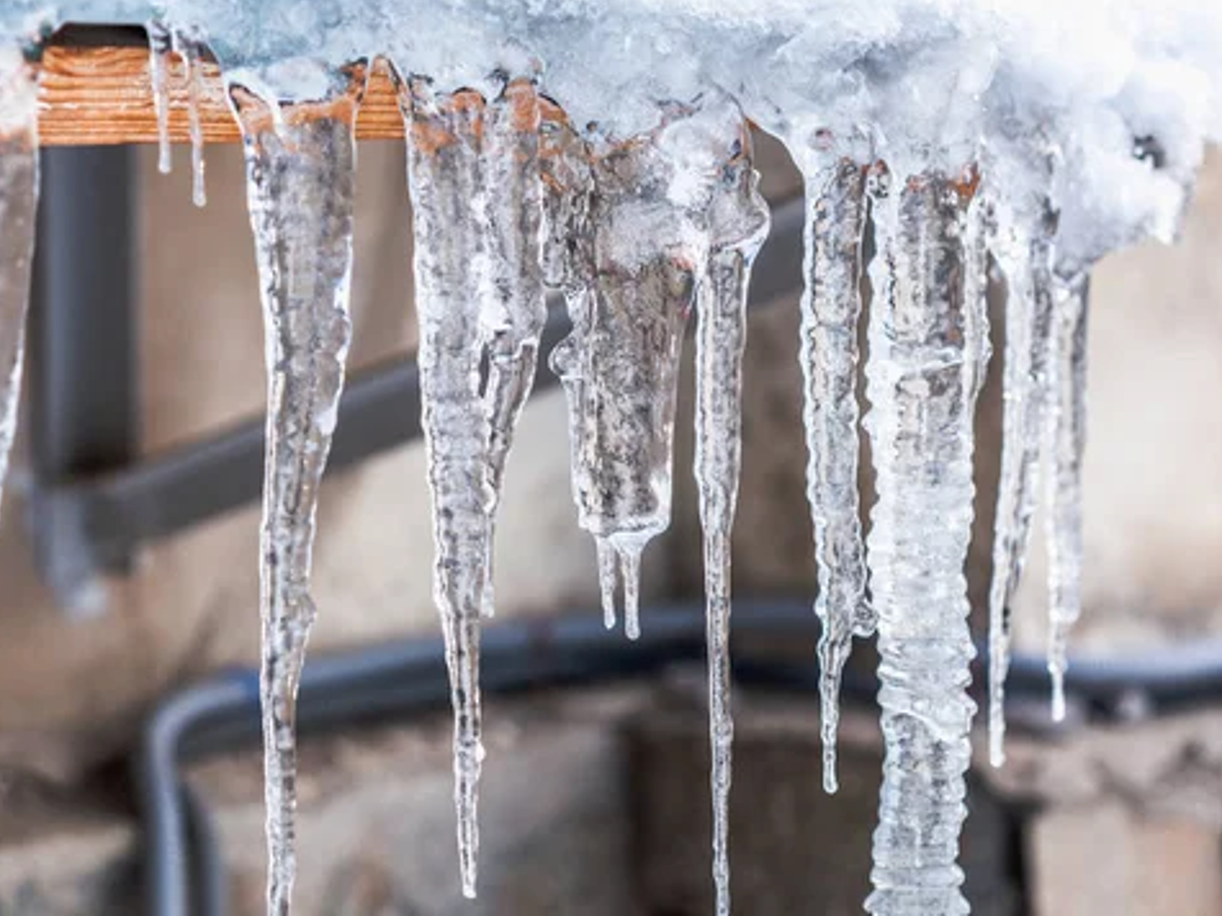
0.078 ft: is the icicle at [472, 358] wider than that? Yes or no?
yes
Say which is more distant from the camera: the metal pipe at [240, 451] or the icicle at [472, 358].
the metal pipe
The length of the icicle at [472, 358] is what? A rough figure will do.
around 1 ft
